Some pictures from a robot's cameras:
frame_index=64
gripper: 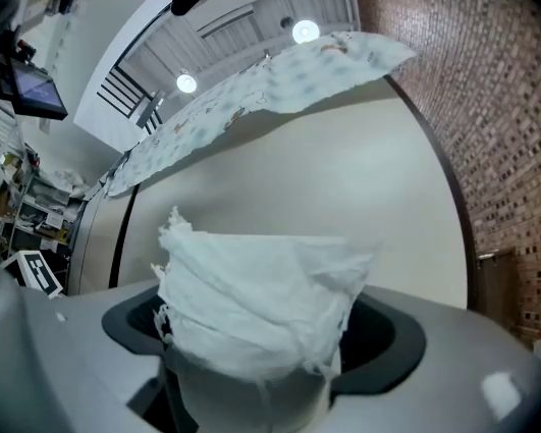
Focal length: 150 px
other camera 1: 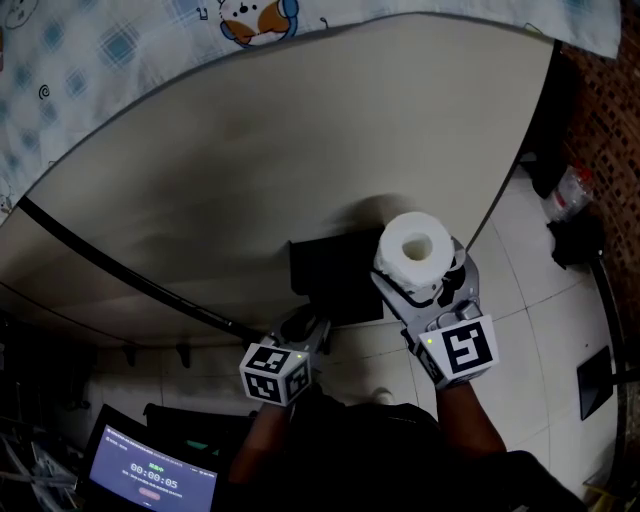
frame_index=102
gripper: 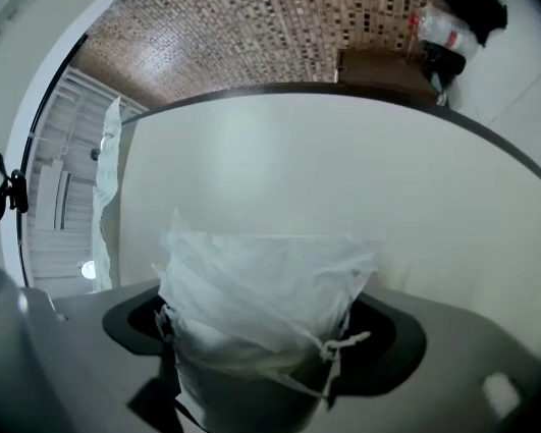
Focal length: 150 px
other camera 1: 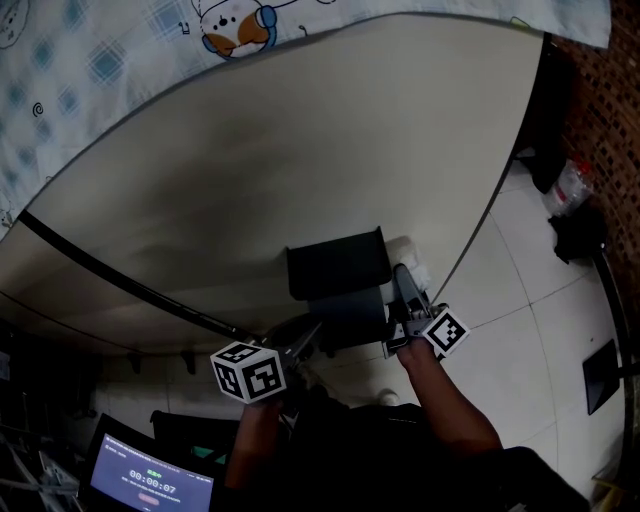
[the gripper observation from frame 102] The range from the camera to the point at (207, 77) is 1747 millimetres.
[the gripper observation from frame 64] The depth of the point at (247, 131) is 301 millimetres.
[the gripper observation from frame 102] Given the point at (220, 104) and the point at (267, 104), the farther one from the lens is the point at (220, 104).
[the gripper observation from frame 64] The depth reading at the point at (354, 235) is 167 millimetres.
